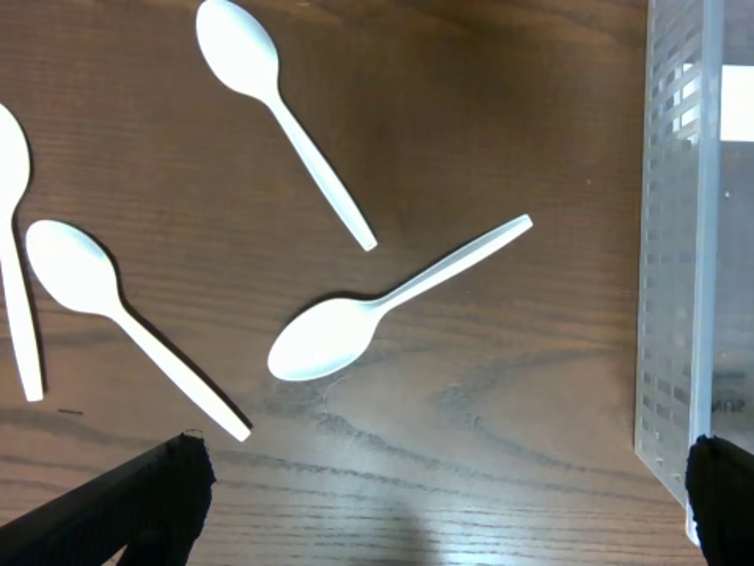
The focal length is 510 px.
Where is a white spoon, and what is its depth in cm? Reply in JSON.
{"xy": [71, 264], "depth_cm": 28.4}
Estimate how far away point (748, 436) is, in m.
0.309
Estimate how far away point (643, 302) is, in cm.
29.5
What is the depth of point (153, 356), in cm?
28.8
